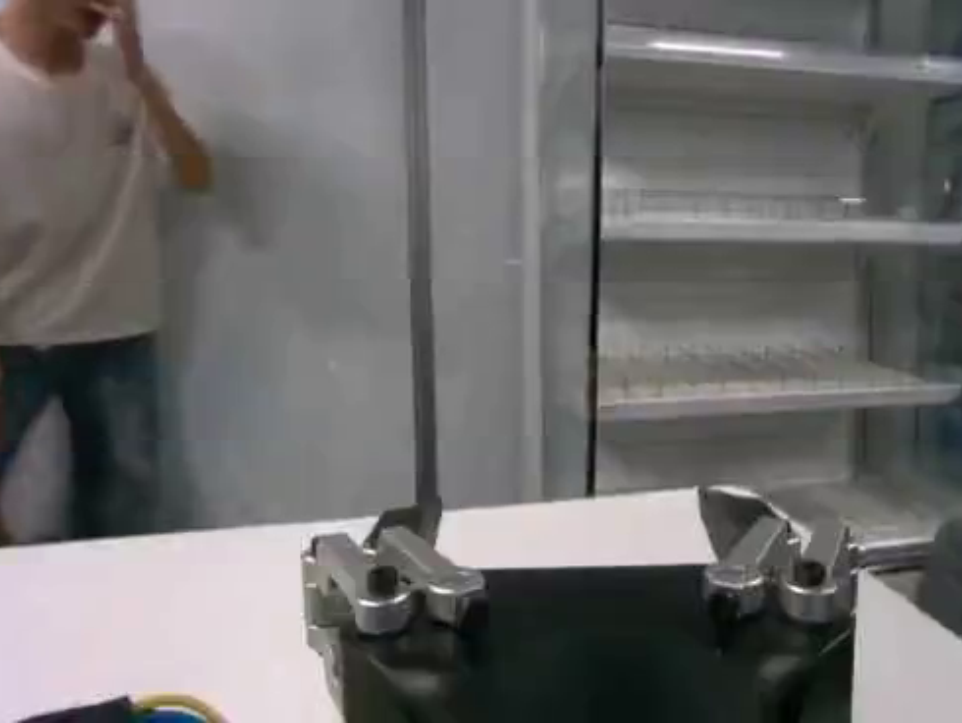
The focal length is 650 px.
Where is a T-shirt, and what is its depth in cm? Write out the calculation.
Position in the image: (38, 144)
Opposite edges: (36, 69), (45, 344)
Apparent span = sqrt((45 - 36)^2 + (344 - 69)^2) = 275 px
True span: about 56.7 cm
Depth = focal length * true span / apparent span = 650 * 56.7 / 275 = 134.0 cm
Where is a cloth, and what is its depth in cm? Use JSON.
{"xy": [101, 376], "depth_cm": 155.2}
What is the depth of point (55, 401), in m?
1.536
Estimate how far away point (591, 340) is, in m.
1.209
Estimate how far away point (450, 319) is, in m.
1.879
